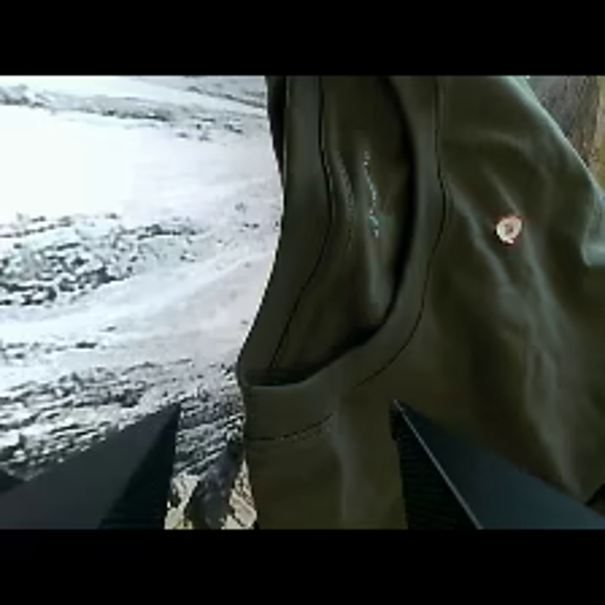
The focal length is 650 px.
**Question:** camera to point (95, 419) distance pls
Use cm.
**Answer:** 26.3

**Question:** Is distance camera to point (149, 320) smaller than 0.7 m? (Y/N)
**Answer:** Y

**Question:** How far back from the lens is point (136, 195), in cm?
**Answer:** 26.2

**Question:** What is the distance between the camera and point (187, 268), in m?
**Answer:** 0.281

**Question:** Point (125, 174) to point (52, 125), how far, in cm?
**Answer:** 3.3

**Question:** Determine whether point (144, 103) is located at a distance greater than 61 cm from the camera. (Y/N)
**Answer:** N

